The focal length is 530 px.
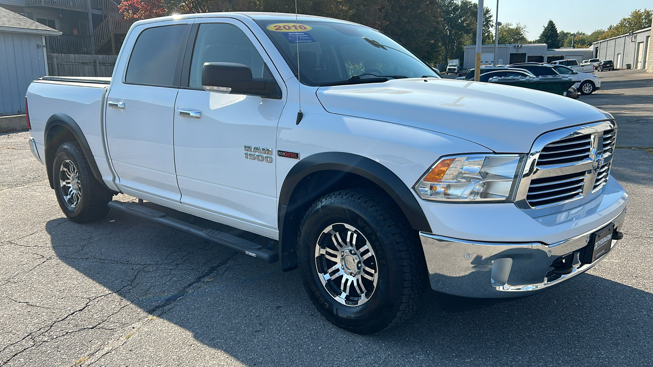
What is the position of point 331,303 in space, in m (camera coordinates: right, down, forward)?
(0.03, 0.75, 3.29)

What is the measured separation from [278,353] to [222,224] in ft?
6.62

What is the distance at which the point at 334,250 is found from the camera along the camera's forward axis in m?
3.28

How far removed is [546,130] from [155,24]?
3.41 m

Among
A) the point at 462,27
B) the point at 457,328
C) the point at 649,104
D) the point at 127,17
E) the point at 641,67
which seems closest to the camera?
the point at 457,328

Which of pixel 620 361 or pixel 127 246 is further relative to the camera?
pixel 127 246

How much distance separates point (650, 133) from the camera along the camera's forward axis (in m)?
11.6

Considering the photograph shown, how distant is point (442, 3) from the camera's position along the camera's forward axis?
211 feet

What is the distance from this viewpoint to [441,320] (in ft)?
11.1

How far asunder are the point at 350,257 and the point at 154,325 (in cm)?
136

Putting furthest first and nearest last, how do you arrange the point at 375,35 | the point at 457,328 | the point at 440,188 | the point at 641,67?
the point at 641,67, the point at 375,35, the point at 457,328, the point at 440,188

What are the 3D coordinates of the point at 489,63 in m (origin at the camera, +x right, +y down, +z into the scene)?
(15.71, -11.57, 50.78)

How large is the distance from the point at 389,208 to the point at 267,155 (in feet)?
3.12

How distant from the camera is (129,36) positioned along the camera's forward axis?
4.86 metres

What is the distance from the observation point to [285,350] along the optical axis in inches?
120

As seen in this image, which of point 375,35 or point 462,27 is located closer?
point 375,35

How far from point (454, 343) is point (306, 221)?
1.15m

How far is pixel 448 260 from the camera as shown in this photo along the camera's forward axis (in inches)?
107

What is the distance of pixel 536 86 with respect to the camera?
1806 centimetres

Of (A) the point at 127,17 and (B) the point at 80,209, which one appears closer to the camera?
(B) the point at 80,209

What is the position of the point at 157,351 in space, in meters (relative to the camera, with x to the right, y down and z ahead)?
(-0.99, 0.99, 3.08)

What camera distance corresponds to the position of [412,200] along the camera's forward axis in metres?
2.79

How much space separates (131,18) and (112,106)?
67.8 feet
